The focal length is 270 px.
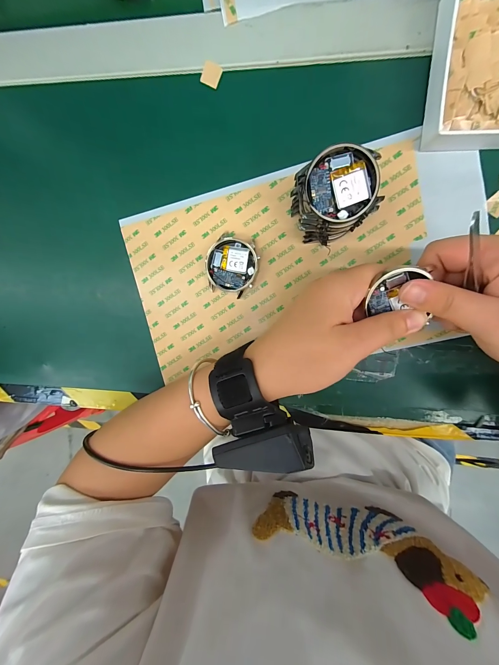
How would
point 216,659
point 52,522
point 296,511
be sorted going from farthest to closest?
1. point 296,511
2. point 52,522
3. point 216,659

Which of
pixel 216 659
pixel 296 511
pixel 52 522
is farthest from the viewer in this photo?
pixel 296 511

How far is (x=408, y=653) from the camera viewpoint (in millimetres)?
157

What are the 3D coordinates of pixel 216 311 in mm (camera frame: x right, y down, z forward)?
(-31, -20, 246)

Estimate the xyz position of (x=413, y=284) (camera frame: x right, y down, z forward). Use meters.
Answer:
(0.099, -0.029, 0.160)

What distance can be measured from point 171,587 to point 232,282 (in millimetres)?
236

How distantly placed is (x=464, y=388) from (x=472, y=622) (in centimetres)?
16.1

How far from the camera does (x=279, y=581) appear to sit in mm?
182

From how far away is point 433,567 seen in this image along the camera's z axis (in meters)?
0.20

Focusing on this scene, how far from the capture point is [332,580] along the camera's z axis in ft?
0.63

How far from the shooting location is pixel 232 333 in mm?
246

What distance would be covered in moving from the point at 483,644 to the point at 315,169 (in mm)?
304

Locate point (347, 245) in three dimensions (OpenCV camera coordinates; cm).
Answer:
(8.3, -7.4, 22.5)

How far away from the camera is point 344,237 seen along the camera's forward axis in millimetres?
225

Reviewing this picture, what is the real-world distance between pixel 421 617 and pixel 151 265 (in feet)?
1.07

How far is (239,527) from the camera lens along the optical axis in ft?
0.73

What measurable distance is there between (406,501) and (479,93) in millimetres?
359

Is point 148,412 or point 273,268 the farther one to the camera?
point 273,268

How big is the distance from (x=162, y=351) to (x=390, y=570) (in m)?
0.25

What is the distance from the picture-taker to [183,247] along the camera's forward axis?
24.0 centimetres

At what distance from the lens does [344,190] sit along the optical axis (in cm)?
16.9

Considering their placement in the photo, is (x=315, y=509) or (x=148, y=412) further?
(x=315, y=509)
